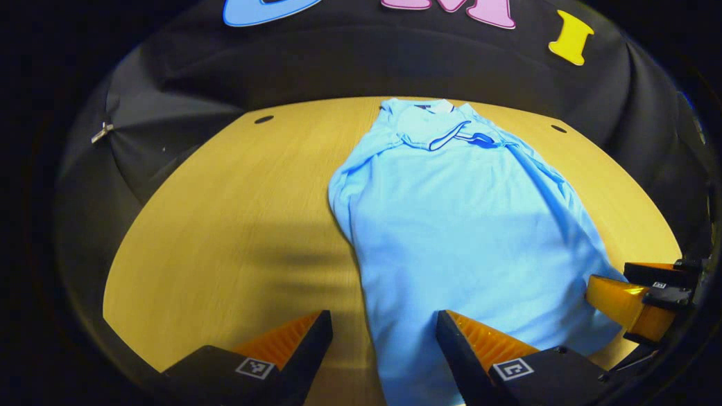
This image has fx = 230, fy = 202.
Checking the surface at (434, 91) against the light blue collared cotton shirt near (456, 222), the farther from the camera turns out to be the surface at (434, 91).
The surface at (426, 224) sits 208 mm from the camera.
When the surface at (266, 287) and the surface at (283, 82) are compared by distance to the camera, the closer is the surface at (266, 287).
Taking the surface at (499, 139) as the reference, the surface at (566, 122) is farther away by 223 mm.
